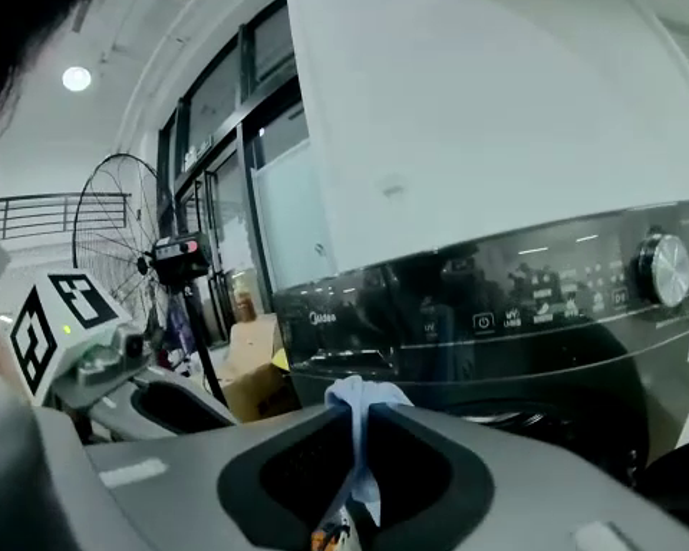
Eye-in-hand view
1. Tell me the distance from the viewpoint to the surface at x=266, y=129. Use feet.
Maybe 6.4 ft.
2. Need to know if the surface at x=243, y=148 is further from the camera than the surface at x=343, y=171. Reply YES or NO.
YES
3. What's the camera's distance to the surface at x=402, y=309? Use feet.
Close to 0.7 ft.
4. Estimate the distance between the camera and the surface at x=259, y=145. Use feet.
Approximately 6.6 ft.
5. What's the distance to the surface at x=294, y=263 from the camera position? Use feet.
Approximately 5.8 ft.
